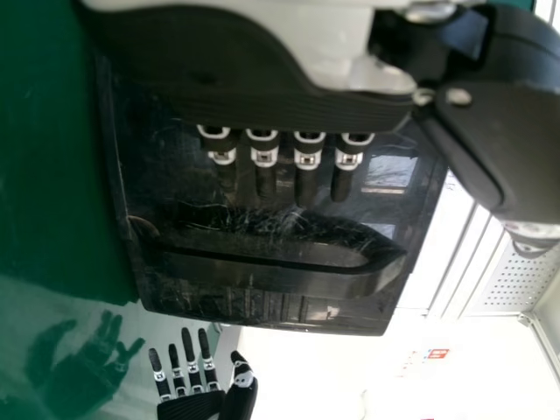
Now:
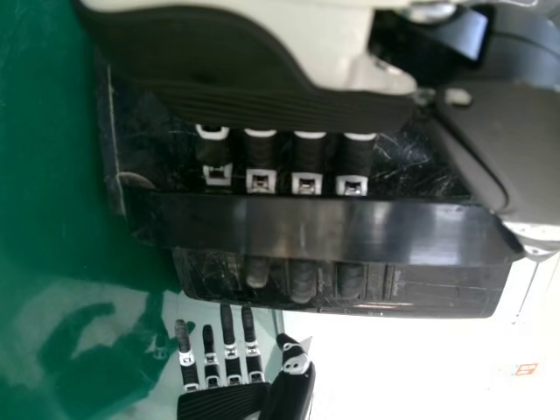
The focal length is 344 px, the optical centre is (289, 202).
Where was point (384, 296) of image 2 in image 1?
[300, 320]
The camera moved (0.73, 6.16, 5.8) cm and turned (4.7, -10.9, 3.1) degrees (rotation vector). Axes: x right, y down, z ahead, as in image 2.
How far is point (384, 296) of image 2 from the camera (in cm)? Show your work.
Match in image 1: (300, 320)
Lens distortion: small
Without the rotation = (300, 320) rotated by (-4.7, 10.9, -3.1) degrees = (376, 354)
Parallax in y = 354 - 296 = 58 px
Pixels from centre = 354 - 202 = 152 px
Depth = (focal length · move down - pixels from centre · move ahead) / parallax = (344 · 6.16 - 152 · 5.8) / 58 = (2119.04 - 881.6) / 58 = 1237.44 / 58 = 21.3 cm
